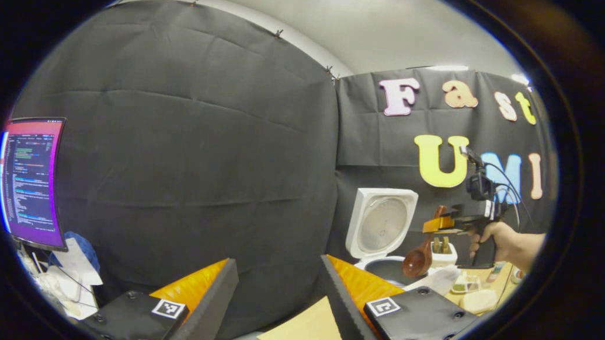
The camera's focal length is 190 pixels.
Is the white rice cooker @ [381, 223] in excess of 260 mm from the lens? Yes or no? Yes
Pixel [416, 91] is how far from the camera? Use mm. A rough figure will do. Seen from the camera, pixel [416, 91] lies at a depth of 1060 mm.
How far back from the lens is pixel [128, 214]? Use mm. A rough figure will do. Pixel [128, 214] has a depth from the camera of 368 mm.
Please tell me the depth of pixel [390, 150] as seen from the camera. Use mm. A rough figure will do. The picture puts pixel [390, 150] at a depth of 1137 mm.
I'd like the distance from the camera to pixel [213, 211]. Use mm. A rough figure will do. Pixel [213, 211] sits 624 mm from the camera.
How far apart are pixel [214, 249] and the white rice cooker @ [381, 223] in real space, point to point? Use mm. A rough figure will do. Pixel [214, 249] and the white rice cooker @ [381, 223] are 637 mm apart.
Depth to pixel [393, 107], please. Use mm. A rough figure will do. The z-distance from the camera to pixel [393, 107] is 1166 mm.
